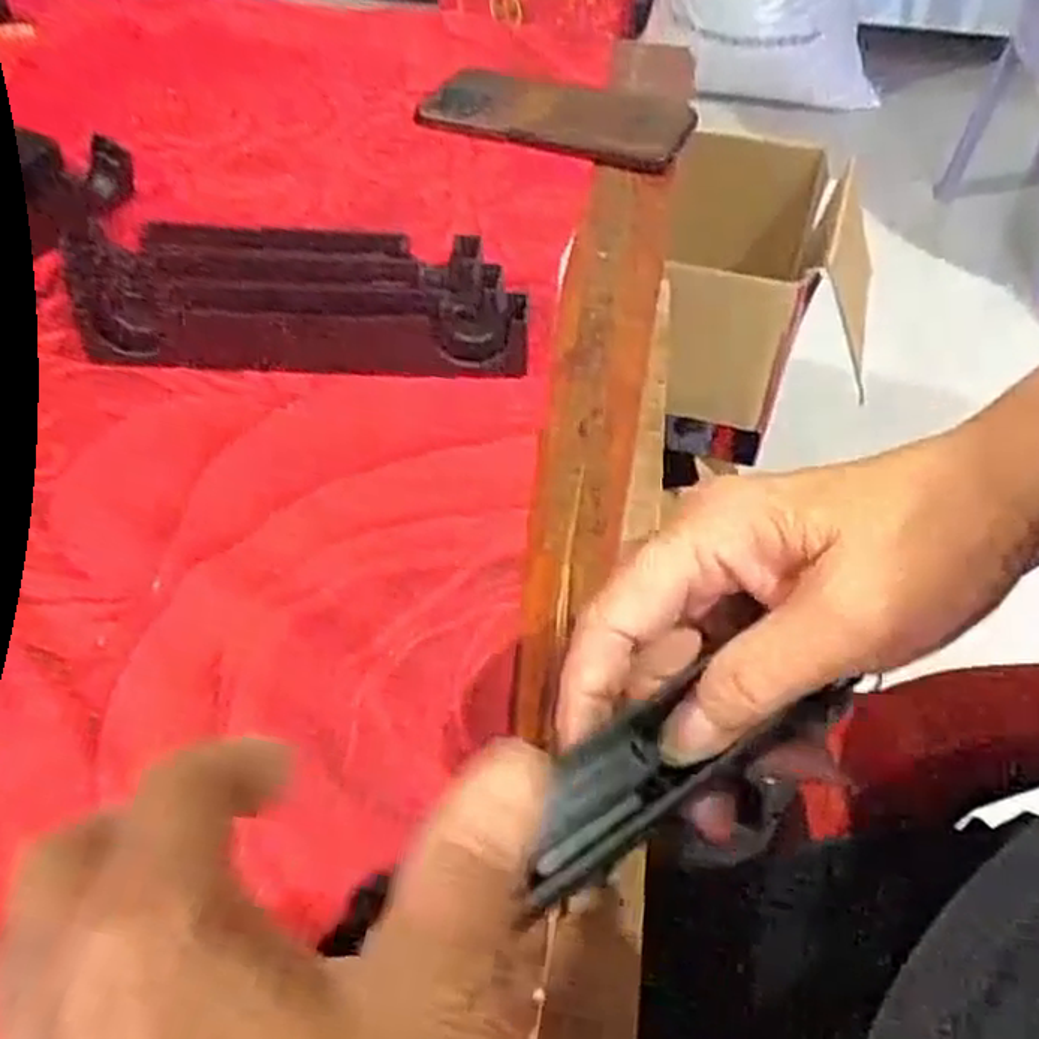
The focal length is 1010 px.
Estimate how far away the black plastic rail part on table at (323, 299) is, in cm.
46.3
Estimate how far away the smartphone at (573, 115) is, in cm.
62.5
